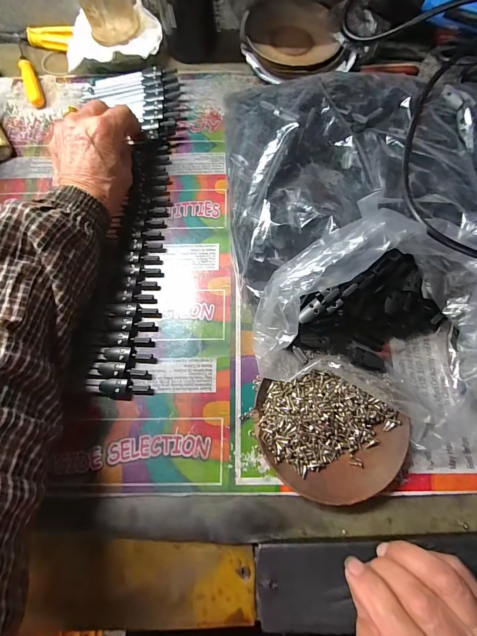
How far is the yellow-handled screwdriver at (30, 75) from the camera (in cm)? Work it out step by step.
Opposite edges: (19, 40), (42, 109)
Physical size across the view ≈ 9.0 cm
Size in pixels = √((42 − 19)² + (109 − 40)²) = 73 px
Focal length ≈ 320 px
Distance = focal length × physical size / size in pixels = 320 × 9.0 / 73 = 39.5 cm
